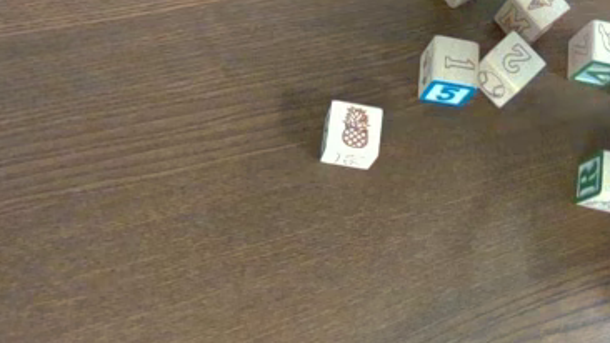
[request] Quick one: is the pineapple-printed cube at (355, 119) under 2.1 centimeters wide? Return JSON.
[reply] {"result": false}
